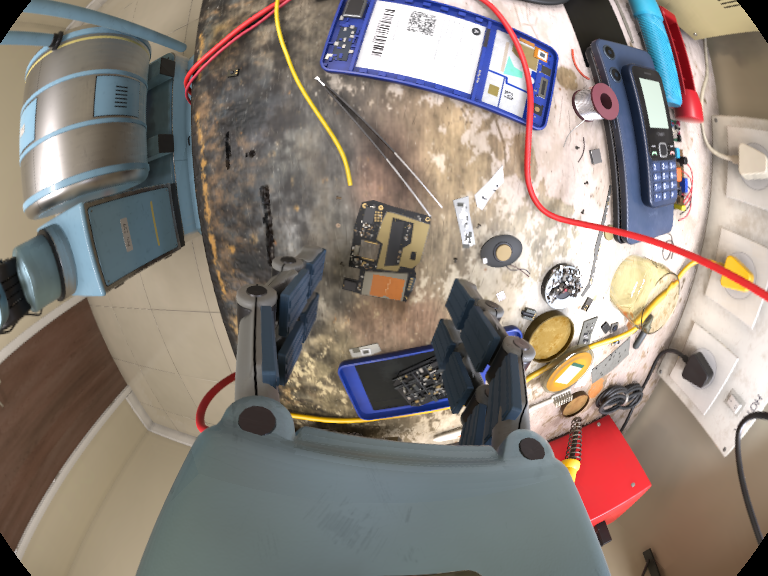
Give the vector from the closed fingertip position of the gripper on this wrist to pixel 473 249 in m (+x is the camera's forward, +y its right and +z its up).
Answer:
(0.036, 0.063, 0.041)

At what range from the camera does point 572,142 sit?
147 mm

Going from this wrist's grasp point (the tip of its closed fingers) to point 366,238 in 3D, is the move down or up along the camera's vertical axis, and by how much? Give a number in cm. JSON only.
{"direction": "up", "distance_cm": 4.7}

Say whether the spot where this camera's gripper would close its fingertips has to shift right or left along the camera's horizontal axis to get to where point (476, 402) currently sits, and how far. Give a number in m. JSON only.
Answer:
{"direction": "right", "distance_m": 0.041}

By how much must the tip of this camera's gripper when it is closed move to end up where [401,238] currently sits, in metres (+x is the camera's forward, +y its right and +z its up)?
(0.033, 0.012, 0.047)

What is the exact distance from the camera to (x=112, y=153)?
1.173 ft

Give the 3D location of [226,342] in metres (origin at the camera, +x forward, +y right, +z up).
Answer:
(1.166, -0.766, -0.265)

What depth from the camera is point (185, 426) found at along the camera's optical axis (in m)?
1.545

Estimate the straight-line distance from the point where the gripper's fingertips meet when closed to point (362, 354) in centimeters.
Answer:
8.4

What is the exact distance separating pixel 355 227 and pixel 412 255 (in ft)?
0.141

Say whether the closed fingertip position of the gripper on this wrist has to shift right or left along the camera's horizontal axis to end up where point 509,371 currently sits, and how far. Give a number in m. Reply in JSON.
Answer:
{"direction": "right", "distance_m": 0.043}

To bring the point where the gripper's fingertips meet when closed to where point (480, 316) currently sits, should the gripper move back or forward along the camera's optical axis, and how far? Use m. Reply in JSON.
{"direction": "back", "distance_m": 0.031}

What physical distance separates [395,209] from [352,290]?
65 millimetres

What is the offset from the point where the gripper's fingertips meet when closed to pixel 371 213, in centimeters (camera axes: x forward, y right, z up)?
(2.6, -0.7, 6.2)

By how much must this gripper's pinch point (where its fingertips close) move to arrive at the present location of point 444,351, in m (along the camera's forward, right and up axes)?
(0.001, 0.035, -0.022)

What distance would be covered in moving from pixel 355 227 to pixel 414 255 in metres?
0.044

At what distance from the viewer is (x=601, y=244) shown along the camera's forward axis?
0.581 ft

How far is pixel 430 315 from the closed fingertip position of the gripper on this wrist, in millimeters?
68

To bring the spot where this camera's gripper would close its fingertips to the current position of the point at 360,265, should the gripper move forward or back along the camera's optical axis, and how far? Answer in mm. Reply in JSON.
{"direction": "forward", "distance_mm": 42}

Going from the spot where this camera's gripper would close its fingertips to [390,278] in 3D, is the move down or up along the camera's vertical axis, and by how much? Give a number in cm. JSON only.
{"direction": "up", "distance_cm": 2.0}
